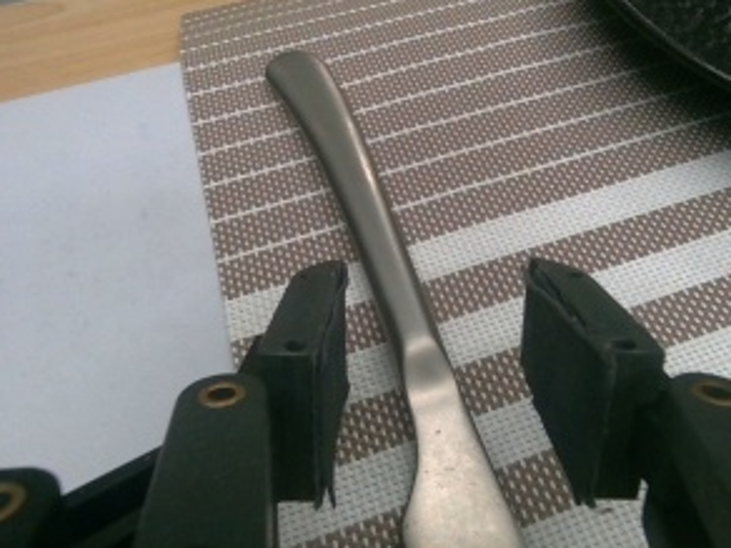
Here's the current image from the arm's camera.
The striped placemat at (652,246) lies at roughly 5.1 in from the camera.
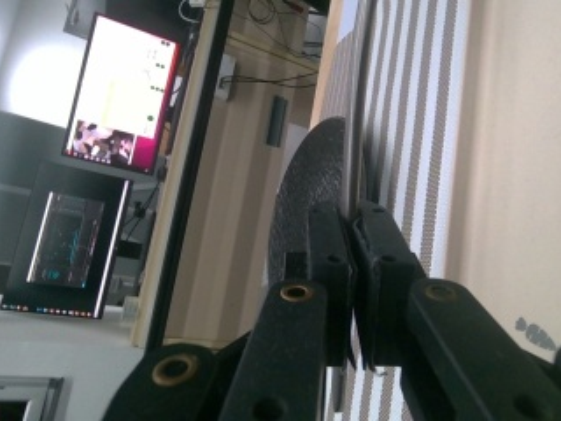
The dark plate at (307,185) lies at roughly 16.4 in from the camera.
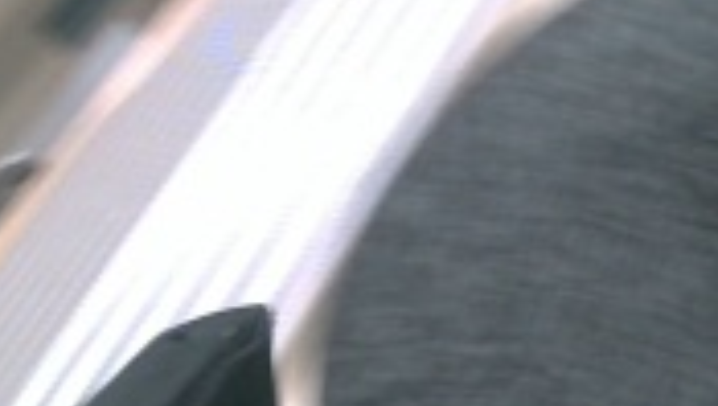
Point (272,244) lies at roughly 12.5 in from the camera.
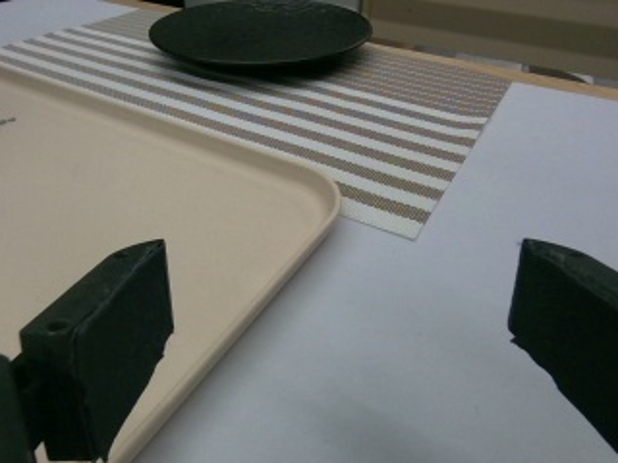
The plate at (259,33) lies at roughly 16.5 in from the camera.
